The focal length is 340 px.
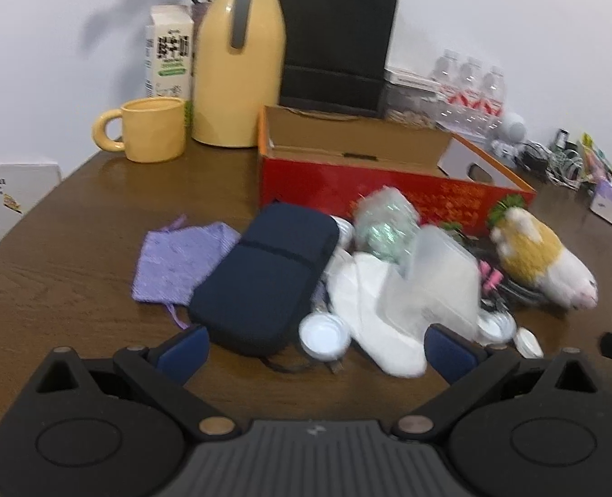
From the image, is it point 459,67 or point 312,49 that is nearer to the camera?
point 312,49

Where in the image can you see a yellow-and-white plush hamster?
[546,258]

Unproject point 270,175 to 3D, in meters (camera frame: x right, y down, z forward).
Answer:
(-0.031, -0.064, 0.293)

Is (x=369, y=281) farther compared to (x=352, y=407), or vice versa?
(x=369, y=281)

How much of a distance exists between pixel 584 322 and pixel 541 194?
0.419m

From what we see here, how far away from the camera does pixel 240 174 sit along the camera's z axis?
423mm

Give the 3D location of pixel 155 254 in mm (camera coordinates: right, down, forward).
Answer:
(-120, 5, 254)

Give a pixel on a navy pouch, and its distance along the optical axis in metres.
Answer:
(265, 285), 0.216 metres

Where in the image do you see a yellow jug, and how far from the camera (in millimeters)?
(239,63), 424 millimeters

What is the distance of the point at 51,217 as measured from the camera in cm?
29.5

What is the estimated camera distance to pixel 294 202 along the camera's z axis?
0.312 meters

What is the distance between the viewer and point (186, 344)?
114 mm

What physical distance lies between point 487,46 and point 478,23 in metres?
0.059

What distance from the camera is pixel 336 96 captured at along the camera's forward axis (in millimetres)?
589

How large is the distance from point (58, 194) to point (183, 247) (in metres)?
0.224

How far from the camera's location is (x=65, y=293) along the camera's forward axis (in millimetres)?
216

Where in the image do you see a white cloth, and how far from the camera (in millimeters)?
(374,312), 227 millimeters

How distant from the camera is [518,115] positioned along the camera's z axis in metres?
0.653

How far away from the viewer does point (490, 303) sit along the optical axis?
245 millimetres

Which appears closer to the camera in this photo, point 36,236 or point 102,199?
point 36,236

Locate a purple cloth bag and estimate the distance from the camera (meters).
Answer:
(178, 262), 0.253 meters

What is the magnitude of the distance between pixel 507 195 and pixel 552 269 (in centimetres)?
12.2

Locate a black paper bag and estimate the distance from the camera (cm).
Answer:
(338,35), 52.5 cm
